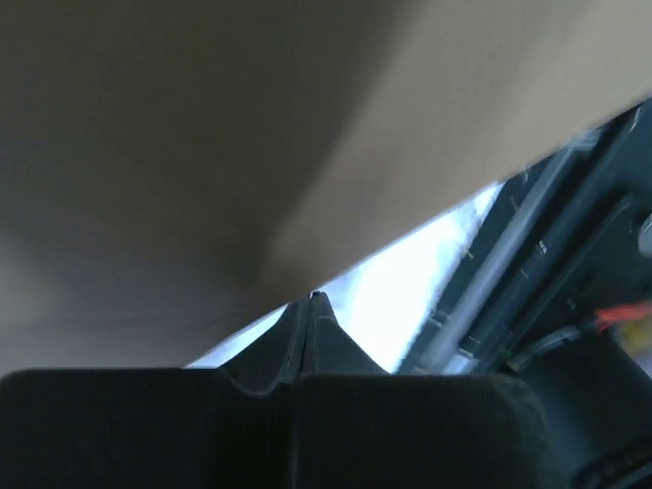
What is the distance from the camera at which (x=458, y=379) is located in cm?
3.4

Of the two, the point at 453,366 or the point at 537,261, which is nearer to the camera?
the point at 537,261

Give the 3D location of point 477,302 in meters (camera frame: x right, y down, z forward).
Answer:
(0.071, 0.025, 0.190)

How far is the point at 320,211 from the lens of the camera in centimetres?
12.7

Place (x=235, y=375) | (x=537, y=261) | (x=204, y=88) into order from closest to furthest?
(x=235, y=375), (x=204, y=88), (x=537, y=261)

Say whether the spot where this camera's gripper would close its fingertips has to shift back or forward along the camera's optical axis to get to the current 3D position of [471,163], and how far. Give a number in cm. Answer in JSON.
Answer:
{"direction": "back", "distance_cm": 1.8}

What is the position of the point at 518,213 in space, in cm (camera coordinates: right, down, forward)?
(7.7, -1.5, 16.1)

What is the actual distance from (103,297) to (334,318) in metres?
0.08

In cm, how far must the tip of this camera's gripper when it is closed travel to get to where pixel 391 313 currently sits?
4.8

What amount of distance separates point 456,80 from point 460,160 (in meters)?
0.03

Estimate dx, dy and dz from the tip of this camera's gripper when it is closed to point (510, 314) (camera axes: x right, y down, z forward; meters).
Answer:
(0.096, 0.013, 0.047)

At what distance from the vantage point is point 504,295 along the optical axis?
7.59 inches

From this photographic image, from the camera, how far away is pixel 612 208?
16.2 cm

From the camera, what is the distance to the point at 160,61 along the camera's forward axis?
3.72 inches

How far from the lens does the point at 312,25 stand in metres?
0.10

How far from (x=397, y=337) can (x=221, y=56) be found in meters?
0.14

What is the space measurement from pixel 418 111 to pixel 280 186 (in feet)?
0.15

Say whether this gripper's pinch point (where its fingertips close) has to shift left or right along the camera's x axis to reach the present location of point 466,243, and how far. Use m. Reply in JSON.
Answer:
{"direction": "right", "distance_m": 0.064}

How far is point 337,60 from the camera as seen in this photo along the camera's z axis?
0.10m

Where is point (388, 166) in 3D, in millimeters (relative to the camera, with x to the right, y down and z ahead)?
(19, -26, 124)

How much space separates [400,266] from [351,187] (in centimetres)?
5.1

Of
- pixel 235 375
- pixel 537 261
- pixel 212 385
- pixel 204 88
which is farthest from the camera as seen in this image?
pixel 537 261

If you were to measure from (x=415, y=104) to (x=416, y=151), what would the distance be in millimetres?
14

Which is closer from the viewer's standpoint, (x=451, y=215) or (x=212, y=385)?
(x=212, y=385)

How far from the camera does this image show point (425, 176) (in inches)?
5.06

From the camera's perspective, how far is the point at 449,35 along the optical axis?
0.11 metres

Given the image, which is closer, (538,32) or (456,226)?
(538,32)
